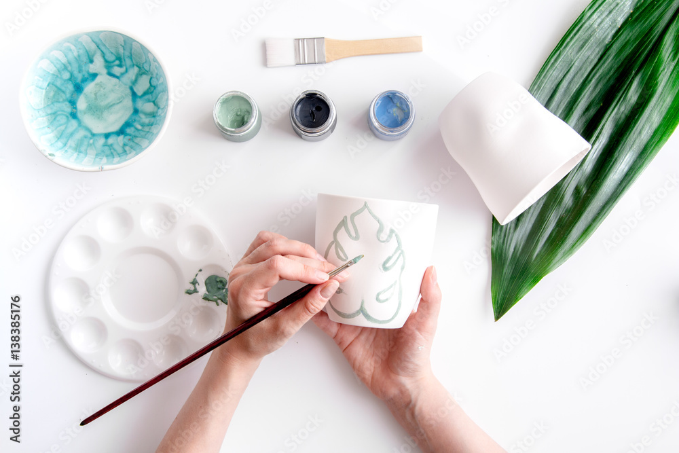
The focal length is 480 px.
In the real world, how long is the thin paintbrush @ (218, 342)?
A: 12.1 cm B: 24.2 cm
B

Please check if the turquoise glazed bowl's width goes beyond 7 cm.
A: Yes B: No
A

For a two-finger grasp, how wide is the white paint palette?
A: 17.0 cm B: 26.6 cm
A

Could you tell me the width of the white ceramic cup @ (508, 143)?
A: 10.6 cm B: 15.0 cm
A

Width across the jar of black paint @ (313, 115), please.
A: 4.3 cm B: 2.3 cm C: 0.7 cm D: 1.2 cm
A

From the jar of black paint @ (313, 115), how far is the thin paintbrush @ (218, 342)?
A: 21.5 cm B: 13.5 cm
A

